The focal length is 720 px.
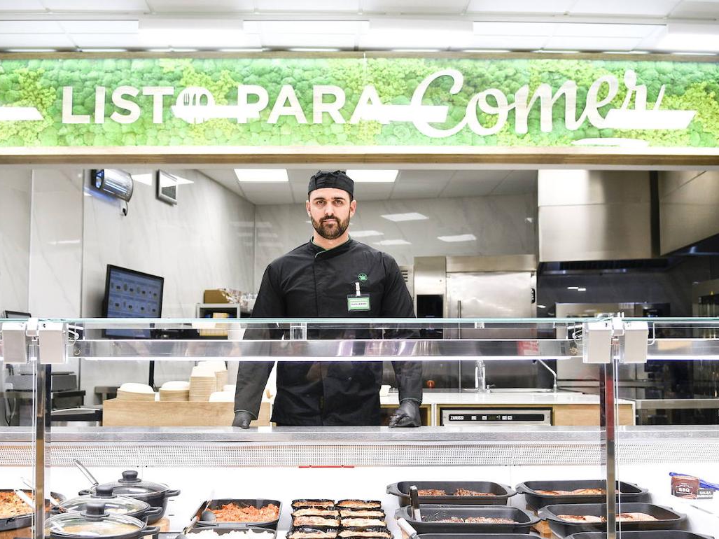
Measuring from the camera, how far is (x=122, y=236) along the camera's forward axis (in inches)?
237

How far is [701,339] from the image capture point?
1.52 metres

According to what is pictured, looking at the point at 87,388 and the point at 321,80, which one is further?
the point at 87,388

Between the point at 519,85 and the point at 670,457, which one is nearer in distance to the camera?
the point at 670,457

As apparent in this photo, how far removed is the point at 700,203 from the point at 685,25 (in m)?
1.97

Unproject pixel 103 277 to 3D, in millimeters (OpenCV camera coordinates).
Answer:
(-2048, 65, 5741)

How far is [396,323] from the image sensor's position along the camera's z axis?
1.61 meters

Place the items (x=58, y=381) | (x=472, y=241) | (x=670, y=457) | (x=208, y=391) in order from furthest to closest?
1. (x=472, y=241)
2. (x=58, y=381)
3. (x=208, y=391)
4. (x=670, y=457)

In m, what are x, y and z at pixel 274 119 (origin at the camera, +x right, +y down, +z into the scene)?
(-0.49, -0.87, 4.13)

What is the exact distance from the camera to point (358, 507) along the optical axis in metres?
1.71

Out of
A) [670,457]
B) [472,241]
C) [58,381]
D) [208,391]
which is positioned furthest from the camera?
[472,241]

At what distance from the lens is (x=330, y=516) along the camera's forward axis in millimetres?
1660

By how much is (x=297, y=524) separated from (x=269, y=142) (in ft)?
9.36

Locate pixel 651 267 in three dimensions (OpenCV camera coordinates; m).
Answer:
(2.93, -0.02, 7.18)

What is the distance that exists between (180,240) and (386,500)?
18.1ft

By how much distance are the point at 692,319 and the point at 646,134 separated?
289 cm

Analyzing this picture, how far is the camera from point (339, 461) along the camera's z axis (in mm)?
1945

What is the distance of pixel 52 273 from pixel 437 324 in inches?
177

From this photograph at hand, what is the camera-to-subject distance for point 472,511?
64.7 inches

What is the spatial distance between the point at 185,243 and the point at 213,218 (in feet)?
2.41

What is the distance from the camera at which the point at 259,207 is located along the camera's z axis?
890 centimetres

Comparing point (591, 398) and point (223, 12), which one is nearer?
point (223, 12)

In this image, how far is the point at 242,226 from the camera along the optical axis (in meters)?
8.53
